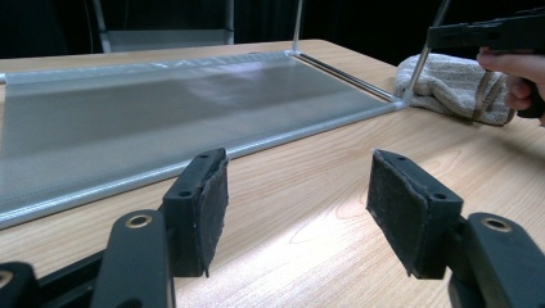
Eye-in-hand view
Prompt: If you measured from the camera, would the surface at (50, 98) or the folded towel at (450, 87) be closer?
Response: the surface at (50, 98)

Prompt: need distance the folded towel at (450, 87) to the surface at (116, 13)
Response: 1810mm

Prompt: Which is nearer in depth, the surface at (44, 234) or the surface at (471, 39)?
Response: the surface at (44, 234)

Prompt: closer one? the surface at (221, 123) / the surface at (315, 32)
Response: the surface at (221, 123)

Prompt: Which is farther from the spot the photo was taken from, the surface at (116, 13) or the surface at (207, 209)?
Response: the surface at (116, 13)

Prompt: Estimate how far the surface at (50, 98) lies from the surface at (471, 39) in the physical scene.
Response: 478mm

